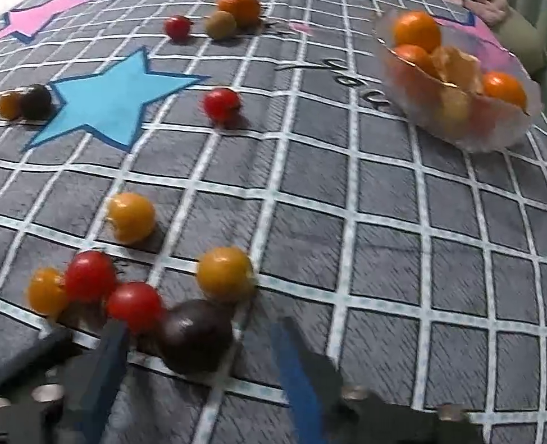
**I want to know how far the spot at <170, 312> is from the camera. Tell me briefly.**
Somewhere near 11.3 cm.

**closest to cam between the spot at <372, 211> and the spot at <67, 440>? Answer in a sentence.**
The spot at <67, 440> is closer.

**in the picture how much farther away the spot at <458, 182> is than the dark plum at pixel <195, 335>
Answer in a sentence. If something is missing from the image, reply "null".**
The spot at <458, 182> is farther by 7.6 cm.

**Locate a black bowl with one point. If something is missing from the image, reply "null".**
null

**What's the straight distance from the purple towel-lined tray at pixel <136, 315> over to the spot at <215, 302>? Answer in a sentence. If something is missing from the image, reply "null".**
null

